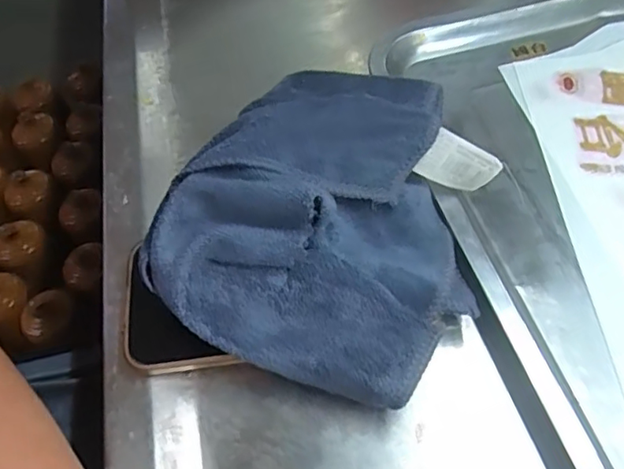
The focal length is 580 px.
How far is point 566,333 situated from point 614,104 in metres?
0.172

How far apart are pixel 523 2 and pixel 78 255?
700mm

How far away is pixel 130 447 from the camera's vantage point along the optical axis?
27.2cm

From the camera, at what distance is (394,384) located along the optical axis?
0.827ft

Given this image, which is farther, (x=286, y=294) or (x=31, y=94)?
(x=31, y=94)

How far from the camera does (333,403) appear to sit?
0.282m

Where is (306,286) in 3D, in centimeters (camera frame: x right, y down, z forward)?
(-0.3, 2.4, 26.6)

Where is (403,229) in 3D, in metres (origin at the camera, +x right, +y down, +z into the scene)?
(0.048, -0.002, 0.303)

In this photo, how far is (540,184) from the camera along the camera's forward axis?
1.142ft

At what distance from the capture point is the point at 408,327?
0.878 feet

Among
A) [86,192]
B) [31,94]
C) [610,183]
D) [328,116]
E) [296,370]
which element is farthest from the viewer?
[31,94]

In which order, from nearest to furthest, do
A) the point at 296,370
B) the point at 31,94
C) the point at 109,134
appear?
the point at 296,370
the point at 109,134
the point at 31,94

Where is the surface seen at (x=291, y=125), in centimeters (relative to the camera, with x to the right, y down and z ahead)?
(-1.0, -5.4, 28.6)

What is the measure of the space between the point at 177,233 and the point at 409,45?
0.223 metres

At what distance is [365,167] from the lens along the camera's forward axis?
29.0cm

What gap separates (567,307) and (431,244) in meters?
0.078

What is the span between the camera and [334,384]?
26.0 cm

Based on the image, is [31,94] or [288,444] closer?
[288,444]

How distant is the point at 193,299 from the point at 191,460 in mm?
77

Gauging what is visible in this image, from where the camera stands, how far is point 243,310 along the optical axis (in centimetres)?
26.7

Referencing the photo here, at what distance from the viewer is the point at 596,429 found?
10.49 inches

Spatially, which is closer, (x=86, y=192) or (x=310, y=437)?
(x=310, y=437)

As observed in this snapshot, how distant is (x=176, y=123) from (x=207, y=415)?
0.654 feet
